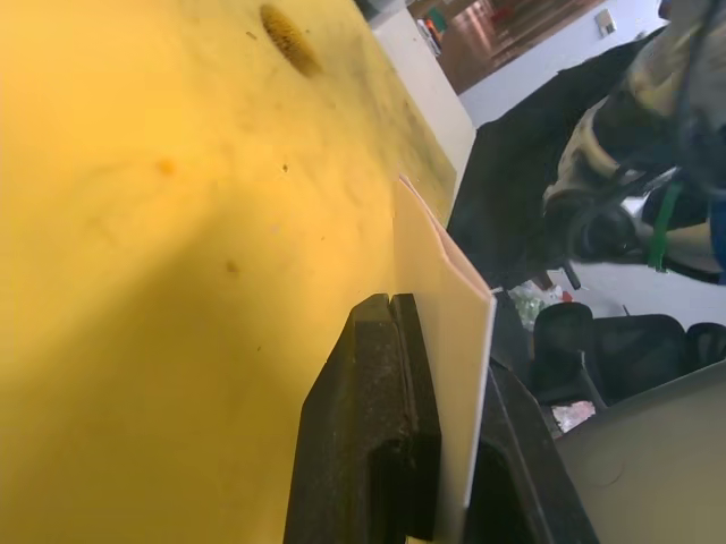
3D dist the point at [705, 249] to the point at [236, 238] ... 273mm
the point at [23, 183] to the point at [686, 438] dist ... 248mm
less depth (the point at [168, 100] vs the point at [23, 183]) ... the point at [23, 183]
camera distance the point at [705, 249] minus the point at [430, 495] ... 204mm
camera distance difference the point at [686, 438] vs the point at [236, 238] ... 40mm
true distance the point at [212, 332] to the point at [430, 495] ... 84mm
